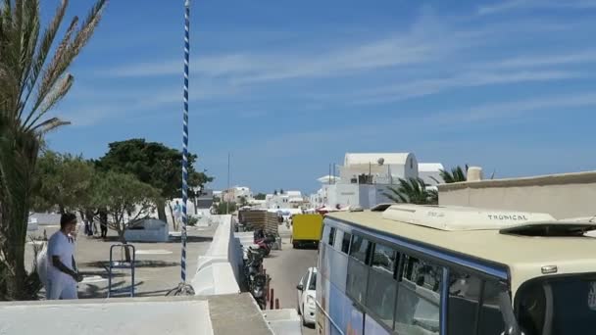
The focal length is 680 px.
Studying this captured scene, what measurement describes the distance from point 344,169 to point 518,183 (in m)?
62.5

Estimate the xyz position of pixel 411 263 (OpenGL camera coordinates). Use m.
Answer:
(0.90, -0.77, -5.43)

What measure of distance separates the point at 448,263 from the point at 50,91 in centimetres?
947

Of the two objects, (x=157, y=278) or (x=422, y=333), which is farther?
(x=157, y=278)

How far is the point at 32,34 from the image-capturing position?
11.3 meters

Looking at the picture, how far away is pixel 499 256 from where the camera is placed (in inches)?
153

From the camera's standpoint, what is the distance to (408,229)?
603 centimetres

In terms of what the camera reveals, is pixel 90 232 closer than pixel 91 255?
No

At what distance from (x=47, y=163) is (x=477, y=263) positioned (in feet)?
62.4

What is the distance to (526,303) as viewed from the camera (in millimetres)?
3566

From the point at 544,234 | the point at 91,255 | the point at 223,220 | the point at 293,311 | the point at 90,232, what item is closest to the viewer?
the point at 544,234

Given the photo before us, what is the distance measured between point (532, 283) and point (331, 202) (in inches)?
2714

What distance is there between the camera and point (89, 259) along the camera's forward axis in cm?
2705

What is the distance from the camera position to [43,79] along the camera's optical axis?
1171 cm

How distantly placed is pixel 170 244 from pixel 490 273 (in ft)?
118

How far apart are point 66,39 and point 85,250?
856 inches

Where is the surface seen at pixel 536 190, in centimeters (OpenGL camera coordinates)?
(526, -51, -1502)

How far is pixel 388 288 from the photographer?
6.03 meters

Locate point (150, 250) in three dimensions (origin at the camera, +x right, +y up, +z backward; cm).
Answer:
(-713, -400, -3294)

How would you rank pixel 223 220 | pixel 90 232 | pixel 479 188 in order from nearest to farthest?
pixel 479 188
pixel 223 220
pixel 90 232

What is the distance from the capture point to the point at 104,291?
1681cm

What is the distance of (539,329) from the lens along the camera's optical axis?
355 cm
